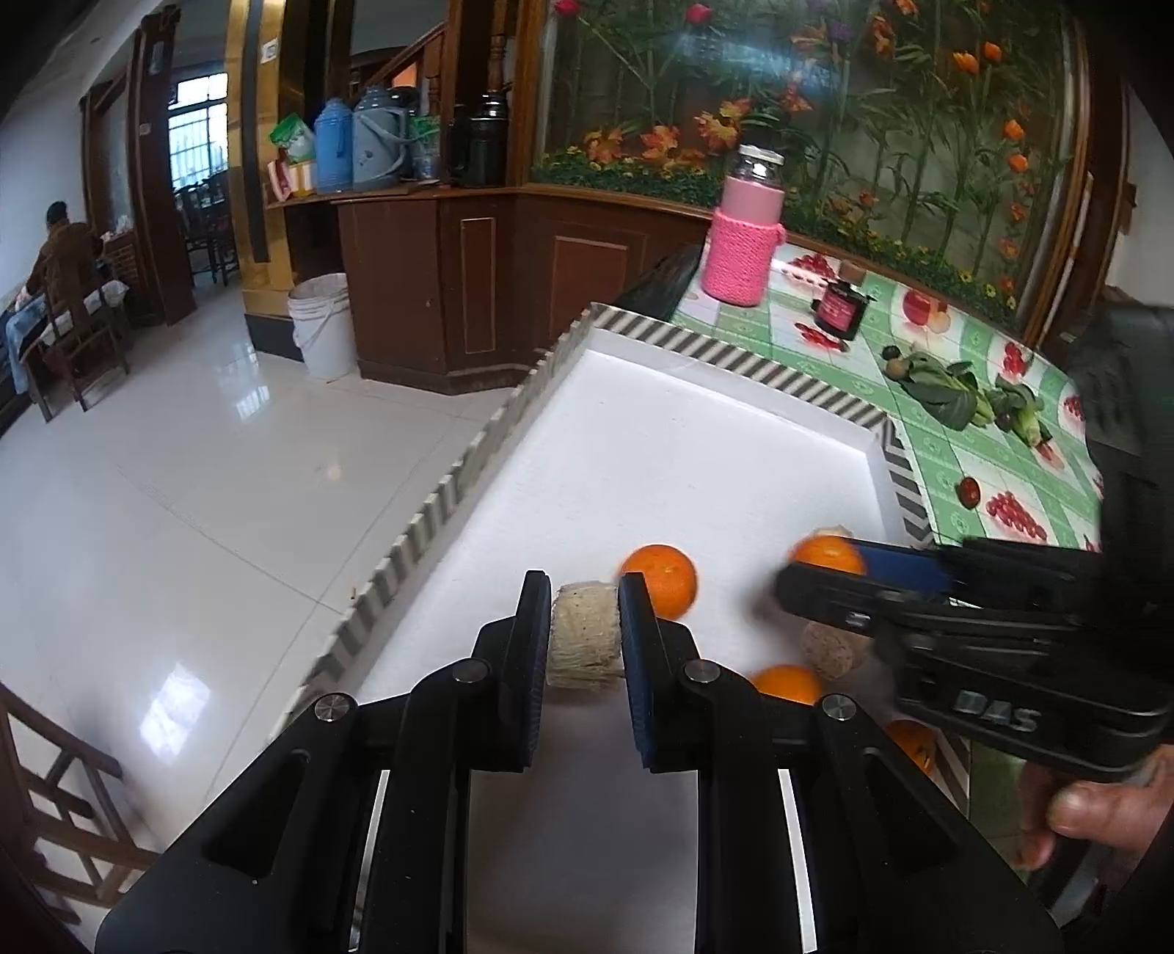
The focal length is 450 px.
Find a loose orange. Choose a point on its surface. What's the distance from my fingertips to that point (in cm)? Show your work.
Where the fingertips would meet: pixel (581, 597), depth ≈ 13.1 cm
Loose orange: pixel (660, 576), depth ≈ 15.8 cm
Ahead = object depth - fingertip depth = 15.8 - 13.1 = 2.7 cm
Right of the fingertips ≈ 2.8 cm
Down from the fingertips ≈ 0.0 cm
Straight-line distance = √(ahead² + right² + down²) = √(2.7² + 2.8² + 0.0²) = 3.9 cm
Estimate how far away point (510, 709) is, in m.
0.073
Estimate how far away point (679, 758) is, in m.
0.067
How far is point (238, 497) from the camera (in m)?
1.111
